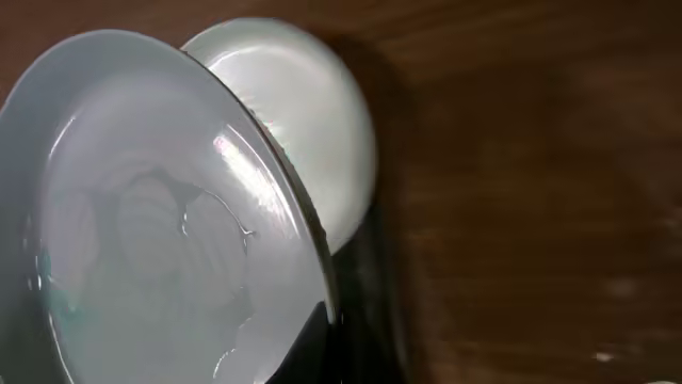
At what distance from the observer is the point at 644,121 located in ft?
0.66

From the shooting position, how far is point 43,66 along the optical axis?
0.13 metres

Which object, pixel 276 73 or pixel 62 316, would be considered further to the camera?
pixel 276 73

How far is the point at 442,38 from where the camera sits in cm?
23.4

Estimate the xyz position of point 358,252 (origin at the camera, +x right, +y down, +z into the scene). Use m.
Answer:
(0.016, 0.047, 0.264)

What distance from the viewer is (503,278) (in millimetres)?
232

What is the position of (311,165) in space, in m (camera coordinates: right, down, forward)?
(-0.020, -0.019, 0.260)

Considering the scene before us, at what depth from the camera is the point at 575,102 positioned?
212 millimetres

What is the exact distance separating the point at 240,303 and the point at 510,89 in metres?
0.21

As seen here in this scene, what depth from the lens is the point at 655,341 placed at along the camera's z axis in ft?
0.68

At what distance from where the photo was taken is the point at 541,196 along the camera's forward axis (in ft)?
0.73

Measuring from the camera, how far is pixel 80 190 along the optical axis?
143mm

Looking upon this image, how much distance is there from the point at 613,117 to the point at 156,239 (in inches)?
10.00

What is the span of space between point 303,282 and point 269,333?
1.02 inches

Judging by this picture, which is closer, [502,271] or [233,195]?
[233,195]

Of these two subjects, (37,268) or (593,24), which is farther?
(593,24)

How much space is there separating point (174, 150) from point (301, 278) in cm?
6.0

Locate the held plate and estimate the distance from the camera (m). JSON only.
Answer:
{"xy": [140, 213], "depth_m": 0.130}
